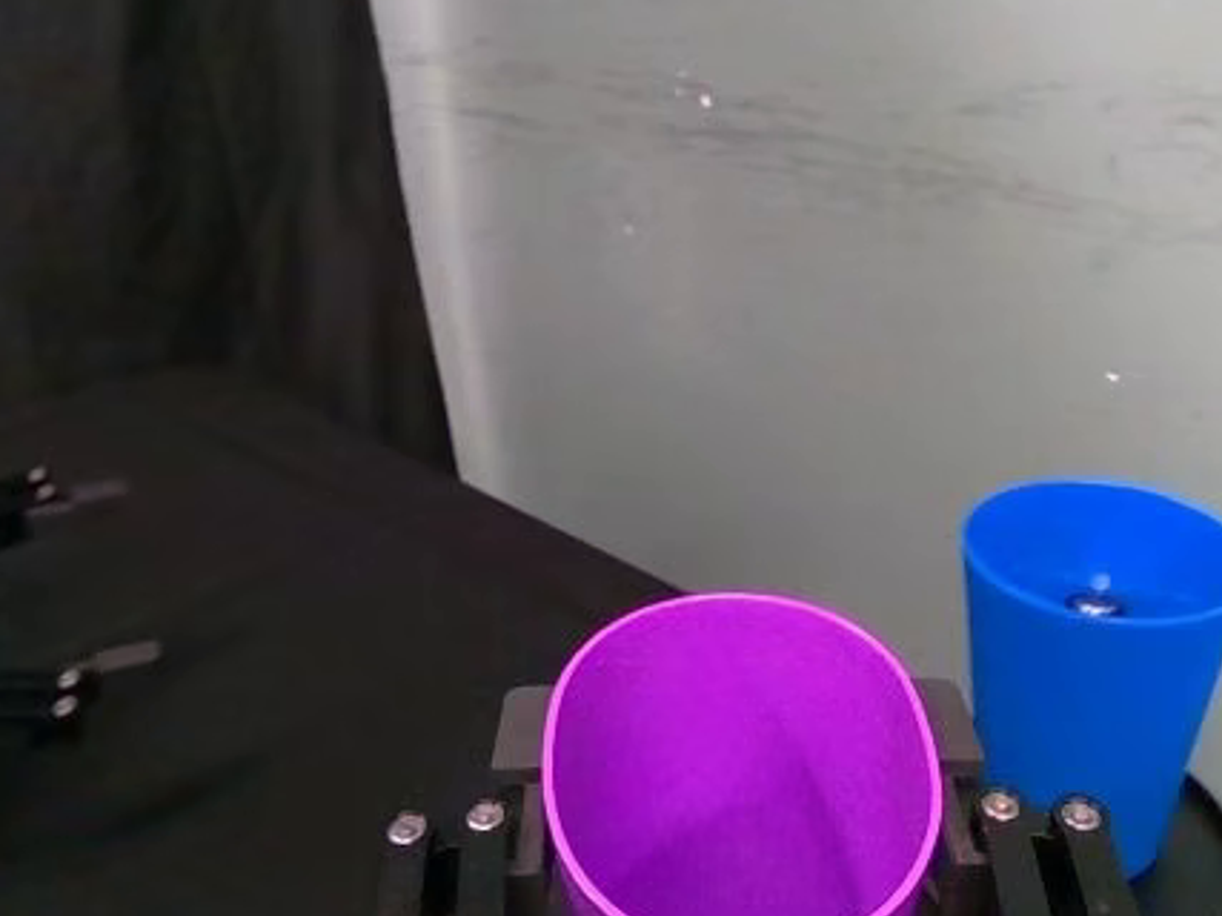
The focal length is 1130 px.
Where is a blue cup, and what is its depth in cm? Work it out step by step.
Position in the image: (1103, 656)
Opposite edges: (968, 621), (1208, 707)
Apparent size = √((1208 - 968)² + (707 - 621)²) = 255 px
Physical size ≈ 5.2 cm
Distance = focal length × physical size / apparent size = 1130 × 5.2 / 255 = 23.0 cm
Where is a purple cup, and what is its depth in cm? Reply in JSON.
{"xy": [736, 788], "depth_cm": 17.0}
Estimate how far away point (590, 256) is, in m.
0.972
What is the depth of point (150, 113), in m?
0.856
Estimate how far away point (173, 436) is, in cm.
74.7
